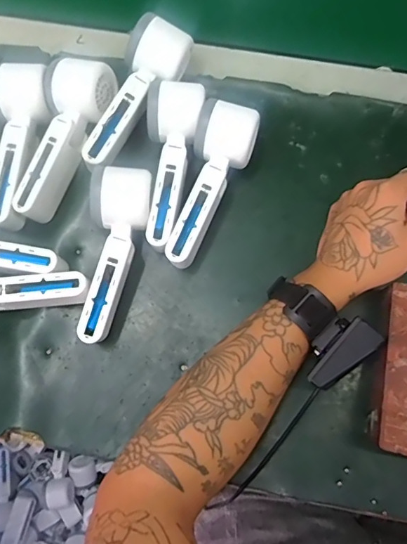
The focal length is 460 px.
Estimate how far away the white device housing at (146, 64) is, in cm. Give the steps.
Edges: (157, 15), (92, 169)
Physical span ≈ 17.0 cm
Span in pixels = √((157 - 92)² + (169 - 15)²) = 167 px
Distance from the camera = focal length · physical span / span in pixels = 460 · 17.0 / 167 = 46.8 cm
